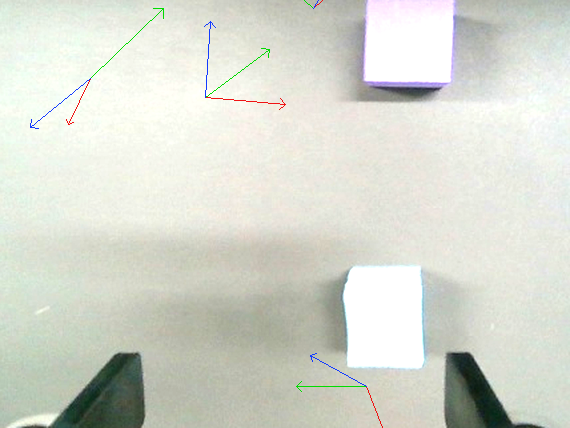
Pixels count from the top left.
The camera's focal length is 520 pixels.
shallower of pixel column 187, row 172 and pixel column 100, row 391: Pixel column 100, row 391
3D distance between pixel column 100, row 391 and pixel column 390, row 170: 0.337 meters
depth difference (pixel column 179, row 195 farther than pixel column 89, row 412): 0.351 meters
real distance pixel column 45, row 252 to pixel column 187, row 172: 0.169 meters
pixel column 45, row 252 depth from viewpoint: 0.518 meters
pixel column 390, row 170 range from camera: 0.432 meters
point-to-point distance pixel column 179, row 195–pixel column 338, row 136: 0.156 meters
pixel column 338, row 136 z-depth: 0.436 meters
